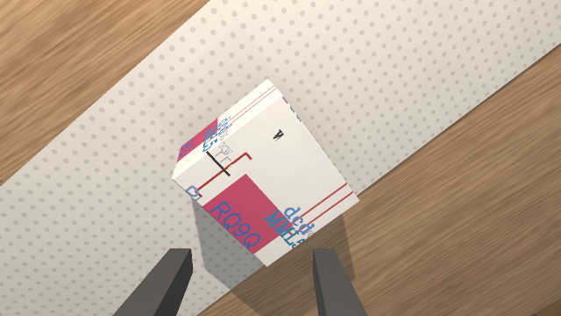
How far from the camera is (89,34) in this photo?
21.0 centimetres

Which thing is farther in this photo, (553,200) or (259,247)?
(553,200)

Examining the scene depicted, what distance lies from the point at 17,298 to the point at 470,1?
17.95 inches

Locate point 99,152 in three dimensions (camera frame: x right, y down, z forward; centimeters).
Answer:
(-13.9, -0.4, 23.9)

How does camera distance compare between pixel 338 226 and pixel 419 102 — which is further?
pixel 338 226

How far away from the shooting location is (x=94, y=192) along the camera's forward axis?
0.251 m

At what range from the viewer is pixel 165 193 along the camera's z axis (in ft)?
0.862

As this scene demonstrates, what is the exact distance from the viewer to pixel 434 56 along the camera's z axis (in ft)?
0.850

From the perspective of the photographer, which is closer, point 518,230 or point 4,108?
point 4,108

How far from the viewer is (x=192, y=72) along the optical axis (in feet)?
0.752

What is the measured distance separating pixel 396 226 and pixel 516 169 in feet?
0.458

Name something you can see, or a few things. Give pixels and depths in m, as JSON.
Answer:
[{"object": "box", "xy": [263, 175], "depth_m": 0.208}]

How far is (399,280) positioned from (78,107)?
1.186 ft

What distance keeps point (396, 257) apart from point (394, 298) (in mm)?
62

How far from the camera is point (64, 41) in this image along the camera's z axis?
0.209 meters

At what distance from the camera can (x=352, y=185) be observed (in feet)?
0.967

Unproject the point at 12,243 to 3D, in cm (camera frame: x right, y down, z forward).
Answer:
(-21.9, 7.0, 25.5)

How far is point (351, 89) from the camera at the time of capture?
0.844ft
